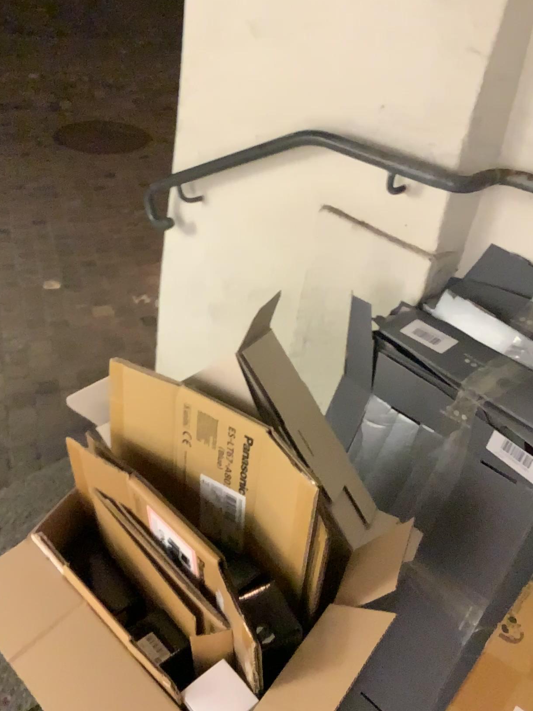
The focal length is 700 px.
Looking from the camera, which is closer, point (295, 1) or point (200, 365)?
point (295, 1)

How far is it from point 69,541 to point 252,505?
35 cm

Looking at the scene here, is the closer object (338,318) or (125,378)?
(125,378)

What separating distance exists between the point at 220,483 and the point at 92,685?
327 mm

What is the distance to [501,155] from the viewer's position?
1364mm

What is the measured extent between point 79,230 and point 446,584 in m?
3.29

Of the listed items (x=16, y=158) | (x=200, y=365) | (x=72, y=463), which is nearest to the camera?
(x=72, y=463)

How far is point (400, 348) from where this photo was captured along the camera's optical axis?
52.3 inches

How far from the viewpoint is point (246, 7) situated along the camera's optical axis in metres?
1.66

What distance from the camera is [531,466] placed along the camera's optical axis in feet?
3.81

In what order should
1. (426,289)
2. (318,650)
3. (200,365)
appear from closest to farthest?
(318,650)
(426,289)
(200,365)

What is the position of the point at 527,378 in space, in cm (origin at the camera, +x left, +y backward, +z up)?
(-45, -120, -4)

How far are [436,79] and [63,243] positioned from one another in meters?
2.92

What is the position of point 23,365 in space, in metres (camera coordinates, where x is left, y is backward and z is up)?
(1.01, -2.91, -0.04)

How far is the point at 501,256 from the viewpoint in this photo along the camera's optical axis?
4.83 ft

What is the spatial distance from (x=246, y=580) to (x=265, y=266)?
1.02 m

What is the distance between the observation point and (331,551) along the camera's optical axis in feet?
3.58

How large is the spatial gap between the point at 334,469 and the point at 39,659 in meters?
0.52

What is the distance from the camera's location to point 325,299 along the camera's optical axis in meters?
1.69

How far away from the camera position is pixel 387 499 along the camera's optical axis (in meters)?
1.35

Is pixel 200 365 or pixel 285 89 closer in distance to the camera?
pixel 285 89

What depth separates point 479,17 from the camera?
1233mm

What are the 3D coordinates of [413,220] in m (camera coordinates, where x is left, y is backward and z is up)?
(-0.31, -1.46, 0.28)
